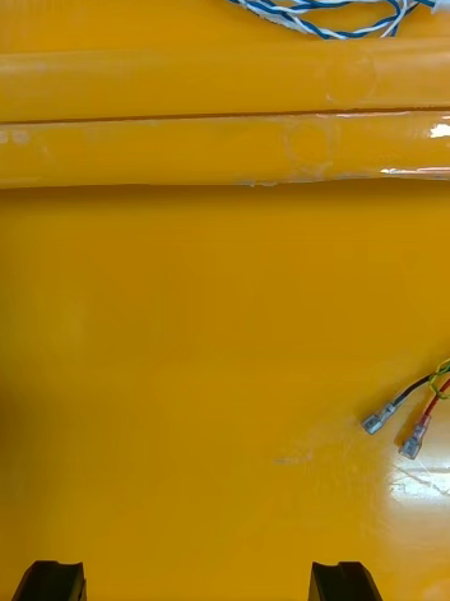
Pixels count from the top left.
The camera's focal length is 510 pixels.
Depth of the surface at column 278, row 462 from the viewer? (in mm) Leave out the unit.
=> 236
The surface at column 348, row 458 is how far from the camera? (in mm) Leave out the unit.
=> 235
What's the range from the camera to the surface at column 241, row 323? (in mm) Leave out the unit.
=> 212
I'd like the distance from the camera to the surface at column 306, row 123. (in mm) Leave out the unit.
=> 125
Any idea how far the surface at column 435, row 324 is from the surface at column 306, row 123? (in mm) Leave out the unit.
=> 122
